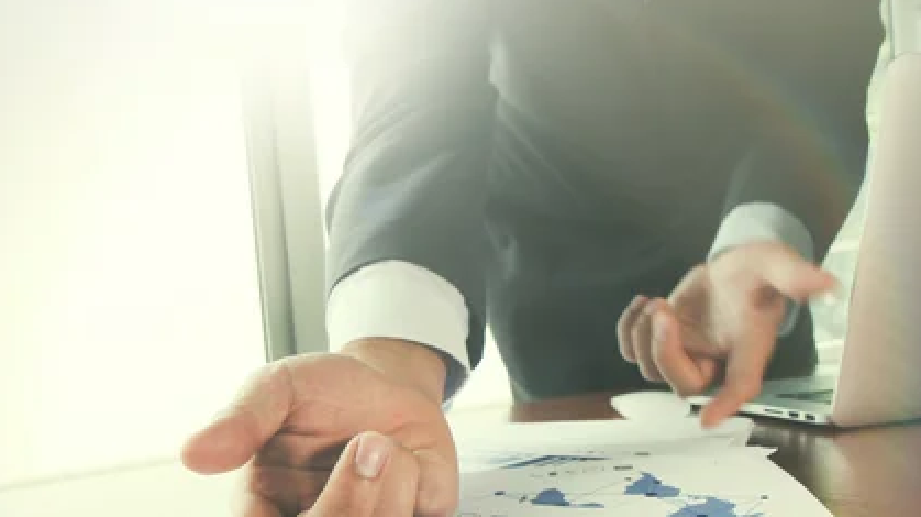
So how far is the white shirt cuff at [403, 313] from the spot at pixel [460, 265]? I need it in inches.
~3.2 inches
If I'm looking through this camera, how far away is the white shirt cuff at [403, 313]? I need it in inches.
~20.3 inches
How far into the scene is the spot at pixel [445, 196], counting from the camera? I need it in inches.
~23.2 inches
Which object has the greater depth, the spot at pixel [390, 163] or the spot at pixel [875, 276]?
the spot at pixel [390, 163]
Please report the distance between the lens and the spot at pixel [460, 265]. I need it in inches.
~23.0 inches
